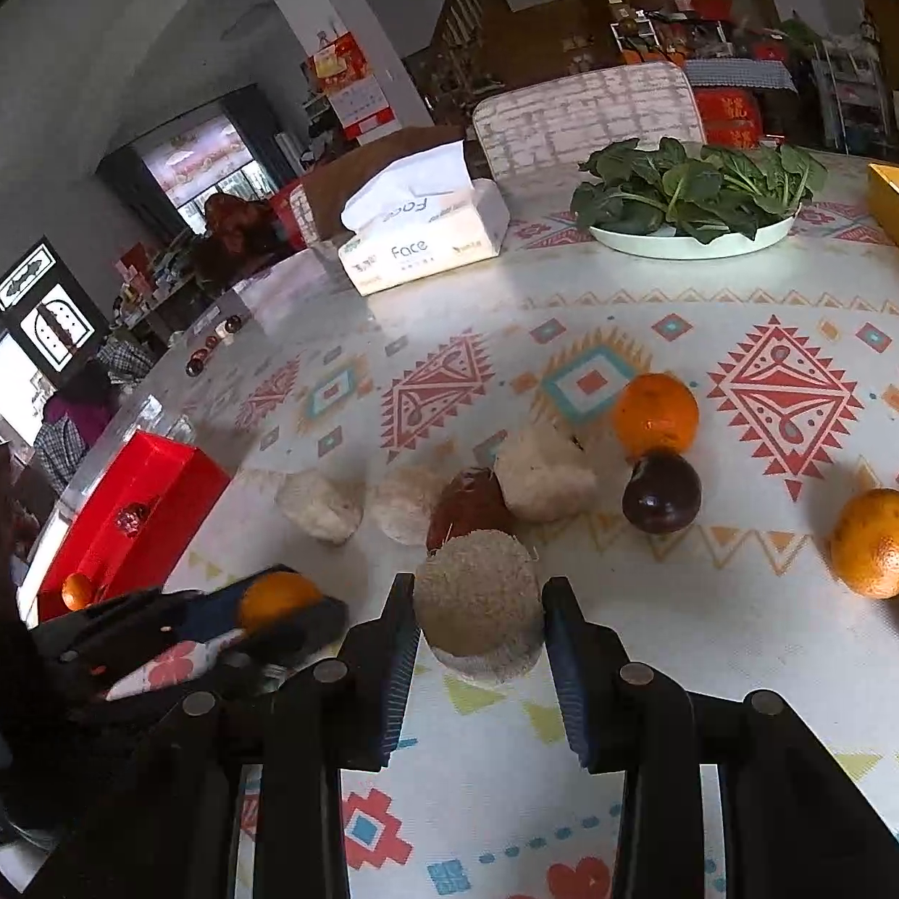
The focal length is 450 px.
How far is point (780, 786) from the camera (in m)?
0.042
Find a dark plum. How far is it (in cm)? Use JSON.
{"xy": [662, 503], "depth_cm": 12.8}
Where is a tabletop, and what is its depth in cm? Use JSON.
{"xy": [810, 696], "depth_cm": 8.8}
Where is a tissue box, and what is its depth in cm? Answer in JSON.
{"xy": [423, 243], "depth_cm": 32.9}
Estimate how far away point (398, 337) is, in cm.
30.8
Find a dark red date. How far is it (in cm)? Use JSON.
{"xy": [470, 504], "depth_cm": 14.9}
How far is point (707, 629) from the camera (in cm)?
11.6
